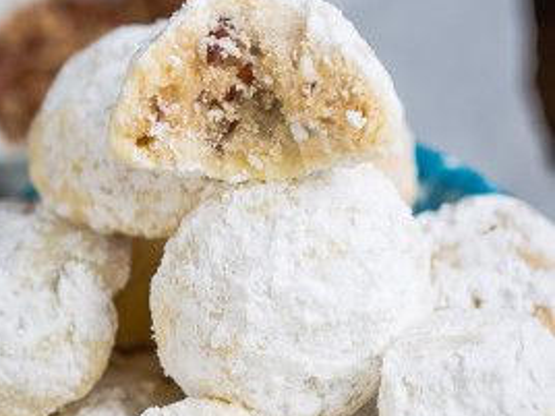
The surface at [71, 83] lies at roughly 27.6 cm from the camera.
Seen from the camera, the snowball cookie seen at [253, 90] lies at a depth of 24.6 cm.
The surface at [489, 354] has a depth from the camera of 24.6 cm.
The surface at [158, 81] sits 24.1 cm from the camera.
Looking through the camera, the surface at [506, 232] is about 27.6 cm away.
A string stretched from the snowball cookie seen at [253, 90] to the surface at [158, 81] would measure 1.3 cm.
